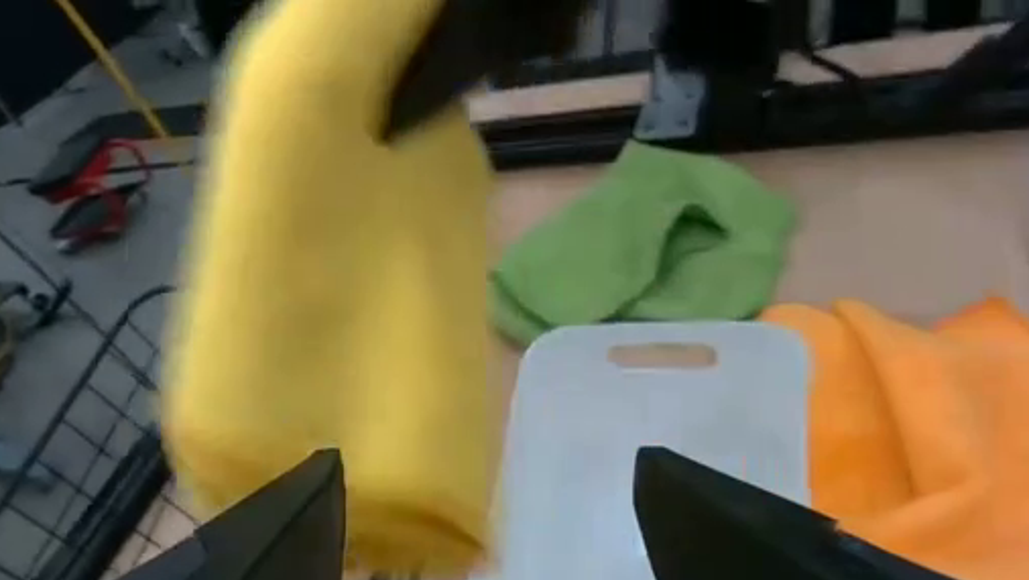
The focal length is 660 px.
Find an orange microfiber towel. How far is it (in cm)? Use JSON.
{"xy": [942, 399], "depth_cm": 32.0}
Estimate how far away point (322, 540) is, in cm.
9.0
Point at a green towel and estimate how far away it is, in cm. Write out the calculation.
Pixel: (661, 251)
Endpoints: (508, 251), (794, 218)
Size in the image = sqrt((794 - 508)^2 + (251 - 218)^2) = 288 px
True size: about 21.4 cm
Distance = focal length * true size / size in the image = 660 * 21.4 / 288 = 49.0 cm
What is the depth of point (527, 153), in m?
0.66
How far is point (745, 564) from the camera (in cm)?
7.4
